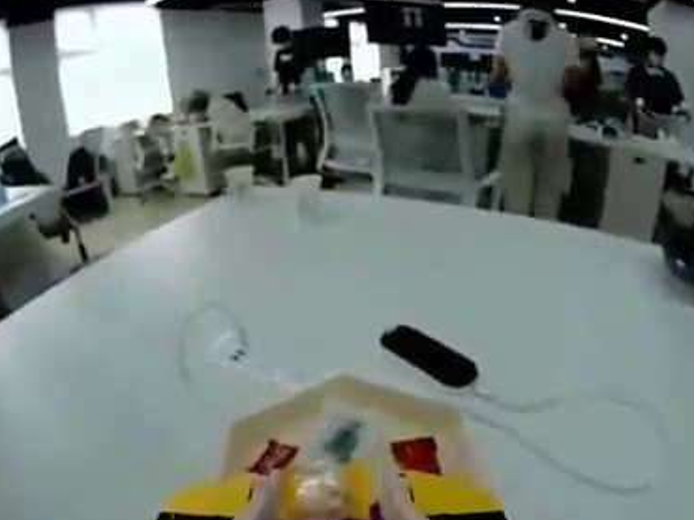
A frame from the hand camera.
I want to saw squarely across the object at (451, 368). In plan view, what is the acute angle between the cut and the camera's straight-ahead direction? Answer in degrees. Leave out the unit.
48
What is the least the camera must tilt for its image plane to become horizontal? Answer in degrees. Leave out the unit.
64
